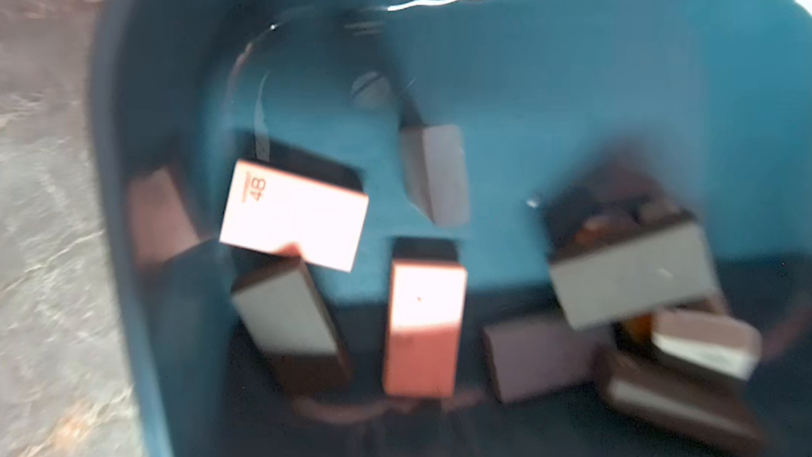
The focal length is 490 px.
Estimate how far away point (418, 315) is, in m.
0.169
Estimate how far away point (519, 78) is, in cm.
16.7
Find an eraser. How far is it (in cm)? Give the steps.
Location: (290, 215)
Opposite edges: (228, 200), (361, 231)
Size in the image = sqrt((361 - 228)^2 + (231 - 200)^2) = 137 px
Physical size: about 4.4 cm
Distance from the camera = focal length * physical size / size in the image = 490 * 4.4 / 137 = 15.7 cm
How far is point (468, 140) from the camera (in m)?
0.170
